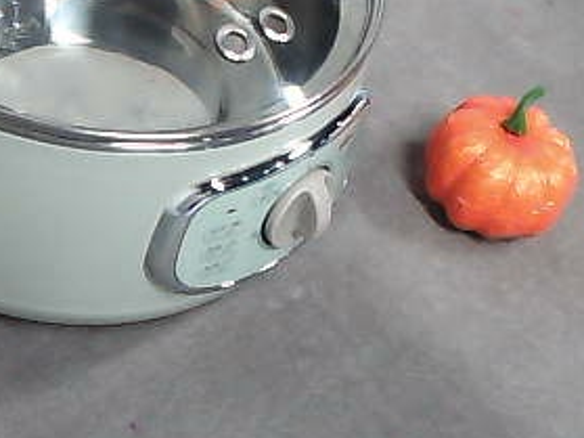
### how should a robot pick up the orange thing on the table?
grip it gently around its rounded sides rather than pulling on the stem.

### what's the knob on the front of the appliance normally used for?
choosing a setting

### Would the pot seen at (49, 177) be more than 67 cm from the camera in this shot? Answer yes or no.
No.

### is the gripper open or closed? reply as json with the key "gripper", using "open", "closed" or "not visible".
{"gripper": "not visible"}

### Tell me the distance between the camera and the point at (229, 135). Roughly is fine.
The point at (229, 135) sits about 35 cm away.

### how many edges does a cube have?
a cube has 12 edges.

### Estimate the true distance between the pot seen at (49, 177) and the pumpkin seen at (503, 168). Roughly is fine.
25 cm

